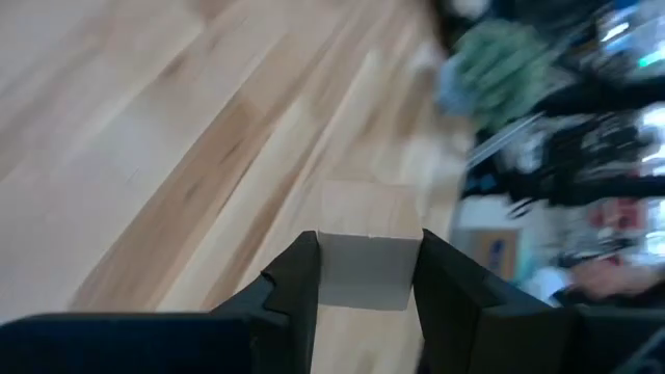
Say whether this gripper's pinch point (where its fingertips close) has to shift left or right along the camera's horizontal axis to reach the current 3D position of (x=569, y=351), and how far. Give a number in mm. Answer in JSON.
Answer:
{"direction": "right", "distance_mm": 21}

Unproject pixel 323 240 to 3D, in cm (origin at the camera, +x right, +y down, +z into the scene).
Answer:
(-0.3, 1.4, 9.4)

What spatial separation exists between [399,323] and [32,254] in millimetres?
367

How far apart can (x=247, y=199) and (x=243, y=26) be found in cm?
13.3

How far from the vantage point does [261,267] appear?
0.860 ft

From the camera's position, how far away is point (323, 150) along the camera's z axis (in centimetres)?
32.2

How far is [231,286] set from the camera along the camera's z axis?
9.50 inches

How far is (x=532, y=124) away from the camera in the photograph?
2.089 ft

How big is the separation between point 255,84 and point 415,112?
0.27 m

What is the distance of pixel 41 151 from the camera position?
16.4 cm

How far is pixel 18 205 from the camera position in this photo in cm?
15.7

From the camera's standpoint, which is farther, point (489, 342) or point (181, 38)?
point (181, 38)

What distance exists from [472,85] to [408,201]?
41.3cm

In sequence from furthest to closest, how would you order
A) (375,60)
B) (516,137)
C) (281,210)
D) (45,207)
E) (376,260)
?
(516,137)
(375,60)
(281,210)
(45,207)
(376,260)

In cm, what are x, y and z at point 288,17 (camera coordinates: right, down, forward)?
(-4.0, -15.2, 29.3)

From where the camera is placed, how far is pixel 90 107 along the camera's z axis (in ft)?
0.59

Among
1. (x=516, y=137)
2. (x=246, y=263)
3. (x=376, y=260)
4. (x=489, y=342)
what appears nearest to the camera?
(x=489, y=342)

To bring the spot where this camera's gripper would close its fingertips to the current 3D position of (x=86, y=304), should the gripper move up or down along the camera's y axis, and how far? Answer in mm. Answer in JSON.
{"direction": "down", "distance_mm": 41}

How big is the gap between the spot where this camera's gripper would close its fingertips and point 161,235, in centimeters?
15.1

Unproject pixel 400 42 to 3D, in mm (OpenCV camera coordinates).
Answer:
(88, -198, 447)

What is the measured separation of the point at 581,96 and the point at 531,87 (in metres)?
0.19

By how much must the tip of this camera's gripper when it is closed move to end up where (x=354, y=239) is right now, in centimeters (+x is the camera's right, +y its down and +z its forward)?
(-0.5, -0.6, -1.7)

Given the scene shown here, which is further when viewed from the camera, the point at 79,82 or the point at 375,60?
the point at 375,60

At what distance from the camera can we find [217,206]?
236 millimetres

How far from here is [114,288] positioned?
185mm

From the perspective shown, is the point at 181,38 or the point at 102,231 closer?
the point at 102,231

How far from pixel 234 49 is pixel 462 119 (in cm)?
48.3
